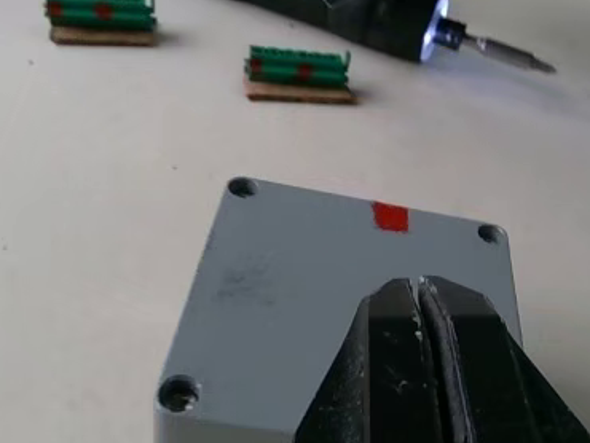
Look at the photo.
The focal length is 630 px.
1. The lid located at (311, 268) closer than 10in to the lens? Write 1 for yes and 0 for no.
1
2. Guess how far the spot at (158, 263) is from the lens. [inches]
The depth is 8.6in.
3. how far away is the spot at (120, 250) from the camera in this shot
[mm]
Its depth is about 220mm.
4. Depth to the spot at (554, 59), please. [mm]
363mm or so.
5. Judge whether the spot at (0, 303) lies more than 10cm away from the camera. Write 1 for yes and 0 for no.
1
